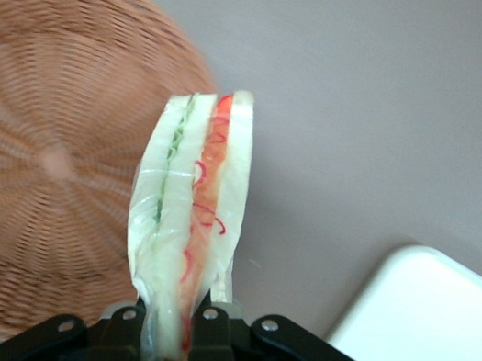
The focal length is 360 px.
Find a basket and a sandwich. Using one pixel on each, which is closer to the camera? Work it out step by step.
Basket: pixel (30, 167), depth ≈ 31.2 cm
Sandwich: pixel (190, 213), depth ≈ 14.3 cm
Comparison: 14.3 < 31.2
Closer to the camera: sandwich
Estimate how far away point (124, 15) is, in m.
0.258
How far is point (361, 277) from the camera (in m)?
0.329
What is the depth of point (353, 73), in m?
0.299
